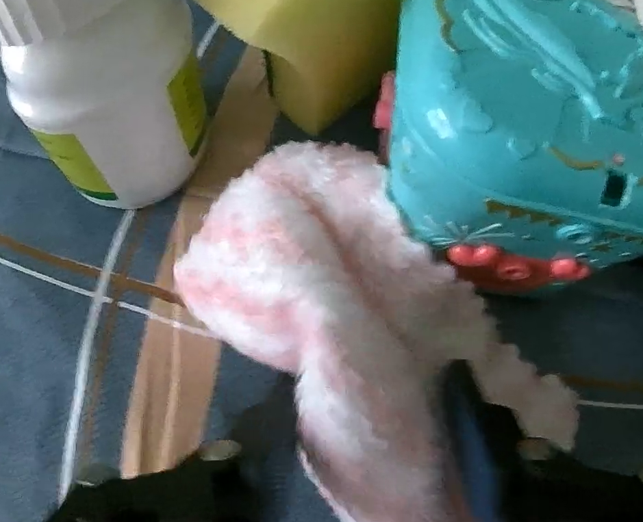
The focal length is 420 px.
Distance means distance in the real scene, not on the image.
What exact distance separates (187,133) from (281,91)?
37 mm

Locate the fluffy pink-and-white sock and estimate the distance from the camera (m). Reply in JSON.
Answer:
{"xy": [346, 313], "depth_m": 0.093}

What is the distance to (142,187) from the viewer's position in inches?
5.11

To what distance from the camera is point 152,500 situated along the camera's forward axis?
67 mm

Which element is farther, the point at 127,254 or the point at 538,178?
the point at 127,254

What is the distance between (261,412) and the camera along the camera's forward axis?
9.4cm

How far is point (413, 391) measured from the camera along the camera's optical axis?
93mm

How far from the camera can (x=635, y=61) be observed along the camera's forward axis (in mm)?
72

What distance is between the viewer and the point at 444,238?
0.310 feet

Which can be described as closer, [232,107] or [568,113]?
[568,113]

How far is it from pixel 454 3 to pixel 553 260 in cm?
6.7

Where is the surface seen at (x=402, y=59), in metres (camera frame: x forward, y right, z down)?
(0.076, 0.015, -0.041)

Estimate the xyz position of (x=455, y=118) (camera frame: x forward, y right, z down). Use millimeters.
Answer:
(65, 22, -24)

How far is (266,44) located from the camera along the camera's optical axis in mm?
85

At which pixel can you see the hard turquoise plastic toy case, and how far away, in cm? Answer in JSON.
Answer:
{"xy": [538, 122], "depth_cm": 6.4}

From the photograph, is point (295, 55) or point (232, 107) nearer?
point (295, 55)

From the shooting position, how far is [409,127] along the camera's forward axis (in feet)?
0.238

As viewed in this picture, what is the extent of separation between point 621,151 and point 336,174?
7.0 cm

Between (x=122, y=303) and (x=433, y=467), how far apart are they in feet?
0.349
